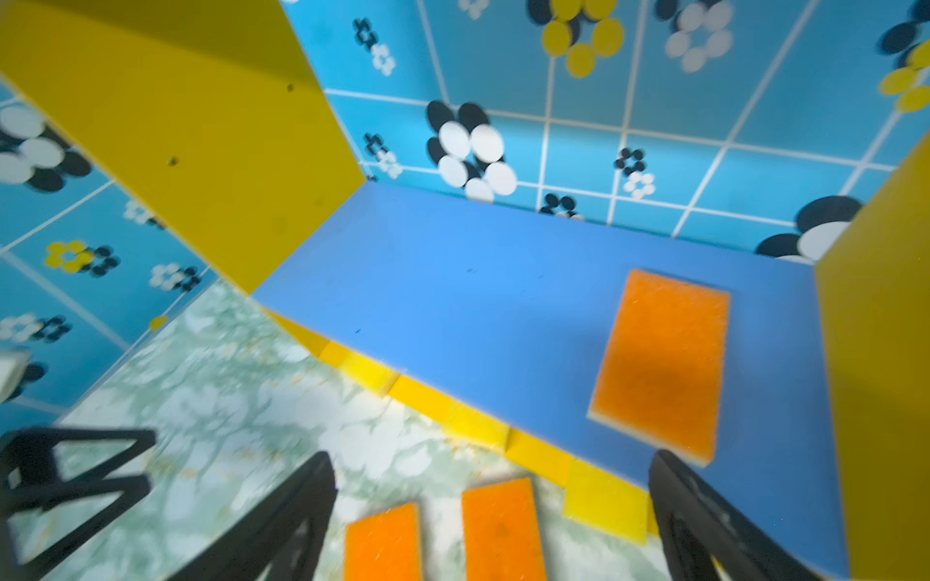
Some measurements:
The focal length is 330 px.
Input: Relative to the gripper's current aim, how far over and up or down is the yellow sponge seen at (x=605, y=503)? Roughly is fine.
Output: Right by 11 cm / down by 20 cm
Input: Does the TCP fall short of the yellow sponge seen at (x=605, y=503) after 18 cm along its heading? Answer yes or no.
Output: No
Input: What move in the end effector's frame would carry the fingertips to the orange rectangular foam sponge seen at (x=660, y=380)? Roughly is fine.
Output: Right by 12 cm / down by 6 cm / forward by 10 cm
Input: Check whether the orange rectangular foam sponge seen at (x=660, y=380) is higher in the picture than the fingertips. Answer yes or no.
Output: Yes
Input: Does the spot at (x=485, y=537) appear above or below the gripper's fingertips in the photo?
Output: Below
